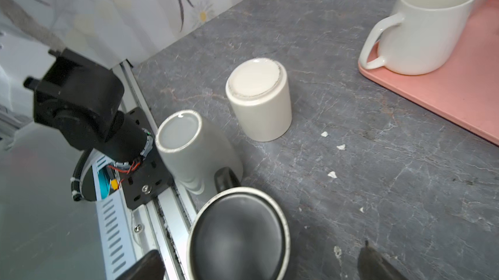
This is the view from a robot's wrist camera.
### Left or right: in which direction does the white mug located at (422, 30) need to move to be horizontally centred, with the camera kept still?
left

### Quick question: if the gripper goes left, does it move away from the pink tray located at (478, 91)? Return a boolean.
true

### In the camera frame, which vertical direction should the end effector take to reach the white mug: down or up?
up

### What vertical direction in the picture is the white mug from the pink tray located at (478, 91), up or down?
up

